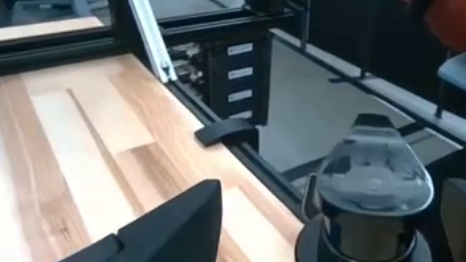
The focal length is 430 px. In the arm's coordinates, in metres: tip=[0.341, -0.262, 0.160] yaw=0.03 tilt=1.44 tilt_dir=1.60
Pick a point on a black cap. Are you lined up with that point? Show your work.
Black cap: at (366, 221)
Where the gripper would land if lowered straight down: (335, 201)
Error right in the picture ≈ 0.002 m
Error up in the picture ≈ -0.029 m
Picture right, in the arm's axes = (cos(yaw), sin(yaw)) = (cos(0.03), sin(0.03)) = (1.000, 0.030)
Picture up, in the arm's axes = (-sin(yaw), cos(yaw)) = (-0.030, 1.000)
Move = error right × picture right + error up × picture up = 0.002 × (1.000, 0.030) + (-0.029) × (-0.030, 1.000) = (0.003, -0.029) m
Goal = tip + move = (0.341, -0.262) + (0.003, -0.029) = (0.344, -0.291) m
Length of the move = √(0.003² + (-0.029)²) = 0.029 m
Lined up (within 0.02 m)? 0.029 ≥ 0.02, so no
